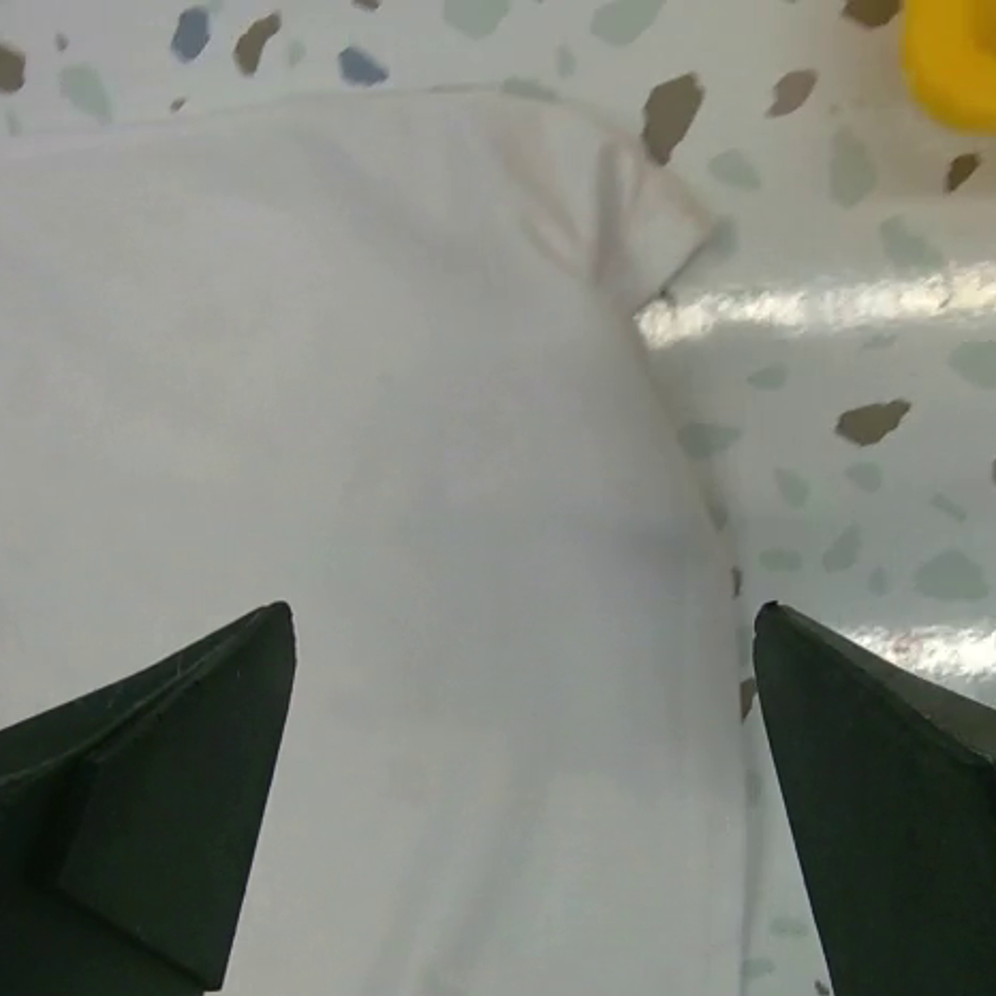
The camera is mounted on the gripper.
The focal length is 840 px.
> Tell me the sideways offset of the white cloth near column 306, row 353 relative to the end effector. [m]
Left 0.069m
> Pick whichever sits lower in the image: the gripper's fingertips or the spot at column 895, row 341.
The gripper's fingertips
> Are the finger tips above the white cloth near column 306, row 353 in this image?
No
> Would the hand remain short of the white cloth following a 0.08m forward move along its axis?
Yes
